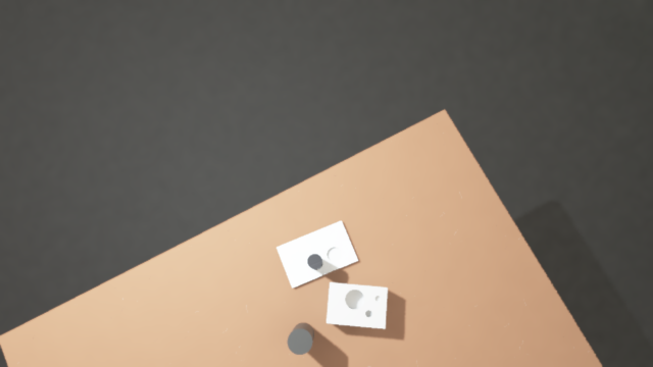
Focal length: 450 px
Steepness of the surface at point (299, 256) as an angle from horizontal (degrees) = 0
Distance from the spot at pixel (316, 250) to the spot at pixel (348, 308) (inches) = 4.1
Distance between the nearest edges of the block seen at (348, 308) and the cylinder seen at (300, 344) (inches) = 0.9
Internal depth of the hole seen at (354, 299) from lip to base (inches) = 1.2
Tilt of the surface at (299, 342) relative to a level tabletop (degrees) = 0
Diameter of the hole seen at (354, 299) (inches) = 1.1
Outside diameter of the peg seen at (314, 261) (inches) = 0.9
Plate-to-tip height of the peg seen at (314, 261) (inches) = 2.3
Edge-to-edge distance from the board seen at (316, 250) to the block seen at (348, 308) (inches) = 0.6
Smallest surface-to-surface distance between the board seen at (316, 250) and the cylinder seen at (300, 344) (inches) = 2.1
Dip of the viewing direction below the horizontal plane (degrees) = 78
